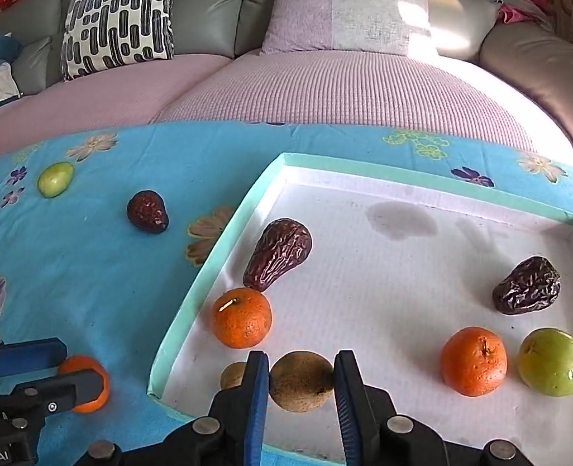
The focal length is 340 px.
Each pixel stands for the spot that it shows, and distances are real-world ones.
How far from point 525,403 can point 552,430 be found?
0.091 ft

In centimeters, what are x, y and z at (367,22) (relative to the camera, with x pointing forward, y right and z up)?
(65.4, 17.5, 48.1)

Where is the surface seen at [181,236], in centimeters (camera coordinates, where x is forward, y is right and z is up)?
(27.9, -8.8, -0.1)

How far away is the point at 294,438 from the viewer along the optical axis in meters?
0.154

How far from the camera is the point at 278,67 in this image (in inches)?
23.26

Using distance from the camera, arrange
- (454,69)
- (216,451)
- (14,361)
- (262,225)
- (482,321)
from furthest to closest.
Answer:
1. (454,69)
2. (262,225)
3. (482,321)
4. (14,361)
5. (216,451)

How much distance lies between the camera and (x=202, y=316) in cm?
20.3

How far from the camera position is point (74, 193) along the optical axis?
1.144ft

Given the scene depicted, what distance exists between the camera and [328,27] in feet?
2.205

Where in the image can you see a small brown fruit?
(233,375)

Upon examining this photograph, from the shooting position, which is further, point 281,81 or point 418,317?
point 281,81

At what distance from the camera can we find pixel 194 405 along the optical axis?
0.170m

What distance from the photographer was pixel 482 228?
0.262m

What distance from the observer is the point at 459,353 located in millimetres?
153

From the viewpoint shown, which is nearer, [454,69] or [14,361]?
[14,361]

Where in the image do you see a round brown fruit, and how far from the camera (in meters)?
(302, 381), 0.116 meters

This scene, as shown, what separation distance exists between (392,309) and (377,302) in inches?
0.44

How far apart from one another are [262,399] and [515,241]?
0.859 feet

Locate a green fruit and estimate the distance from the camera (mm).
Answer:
(554, 361), 135 mm

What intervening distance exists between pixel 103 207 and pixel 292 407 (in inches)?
11.62

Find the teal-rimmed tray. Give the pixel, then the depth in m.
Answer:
[210,275], 0.213 m
